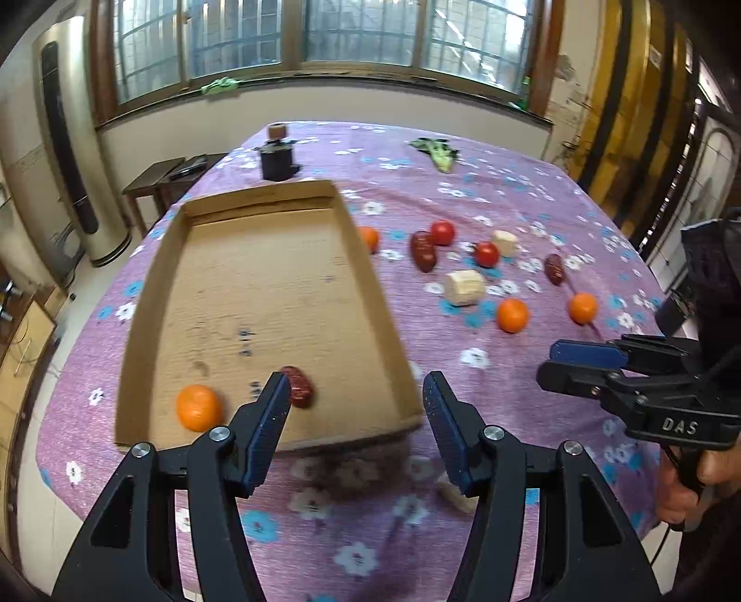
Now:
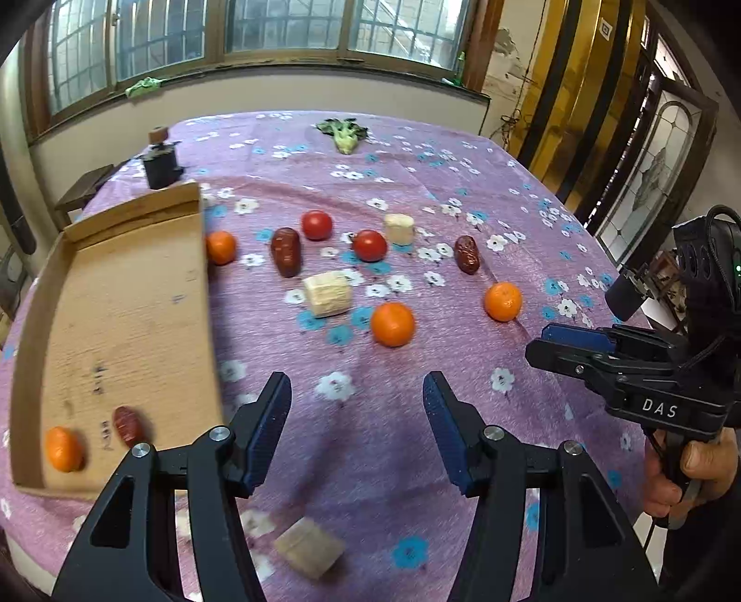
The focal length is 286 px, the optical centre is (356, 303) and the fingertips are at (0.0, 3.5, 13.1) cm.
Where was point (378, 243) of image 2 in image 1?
[494, 253]
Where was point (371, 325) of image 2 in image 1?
[497, 315]
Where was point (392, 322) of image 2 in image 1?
[514, 313]
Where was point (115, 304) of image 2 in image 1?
[254, 278]
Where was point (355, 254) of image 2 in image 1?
[475, 260]
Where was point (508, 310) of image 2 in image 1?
[587, 315]
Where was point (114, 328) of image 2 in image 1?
[258, 298]
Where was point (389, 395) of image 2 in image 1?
[512, 369]
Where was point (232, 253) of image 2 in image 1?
[373, 247]
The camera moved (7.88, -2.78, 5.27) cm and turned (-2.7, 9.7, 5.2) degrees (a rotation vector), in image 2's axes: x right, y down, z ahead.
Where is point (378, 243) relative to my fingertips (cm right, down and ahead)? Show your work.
Same point in image 1: (494, 253)
Lens distortion: too large to triangulate
Depth by eye ≈ 26.0 cm
Right of the camera = (x − centre x) × depth / focal length = (378 − 356) × 26.0 / 286 = 2.0 cm
Down from the camera = (y − centre y) × depth / focal length = (243 − 303) × 26.0 / 286 = -5.5 cm
Offset = (right, down, depth) − fingertips = (2.0, -5.5, 26.0) − (0.0, 3.5, 13.1) = (2.0, -9.0, 12.9) cm
Would closing now pinch that exact spot? no
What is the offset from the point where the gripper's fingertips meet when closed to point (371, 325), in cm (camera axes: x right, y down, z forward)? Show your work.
Same point in image 1: (497, 315)
Lens distortion: too large to triangulate
Depth by eye ≈ 21.0 cm
Right of the camera = (x − centre x) × depth / focal length = (371 − 356) × 21.0 / 286 = 1.1 cm
Down from the camera = (y − centre y) × depth / focal length = (325 − 303) × 21.0 / 286 = 1.6 cm
Offset = (right, down, depth) − fingertips = (1.1, 1.6, 21.0) − (0.0, 3.5, 13.1) = (1.1, -1.9, 7.9) cm
Would closing now pinch that exact spot? no
